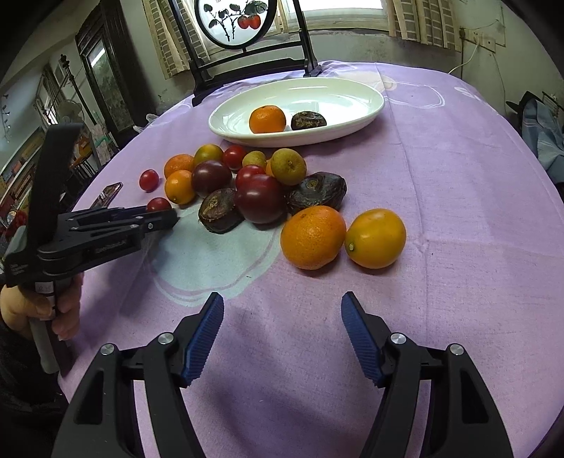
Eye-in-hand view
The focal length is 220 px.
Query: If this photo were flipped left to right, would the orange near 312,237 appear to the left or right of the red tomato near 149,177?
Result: Left
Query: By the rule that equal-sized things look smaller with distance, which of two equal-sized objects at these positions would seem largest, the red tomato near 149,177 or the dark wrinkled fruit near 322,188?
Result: The dark wrinkled fruit
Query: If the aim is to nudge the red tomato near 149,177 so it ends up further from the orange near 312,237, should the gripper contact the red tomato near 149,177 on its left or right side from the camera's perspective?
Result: Right
